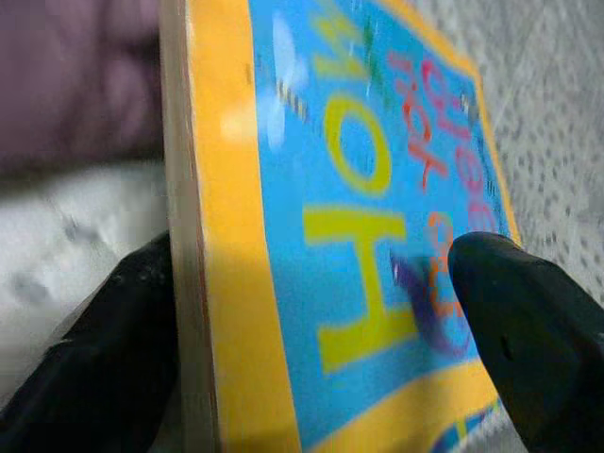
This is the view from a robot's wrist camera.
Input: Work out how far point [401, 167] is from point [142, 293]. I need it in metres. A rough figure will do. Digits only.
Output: 0.08
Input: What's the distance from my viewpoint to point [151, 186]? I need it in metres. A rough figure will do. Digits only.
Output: 0.10
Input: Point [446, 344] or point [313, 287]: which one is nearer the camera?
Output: point [313, 287]
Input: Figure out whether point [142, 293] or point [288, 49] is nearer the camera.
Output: point [142, 293]
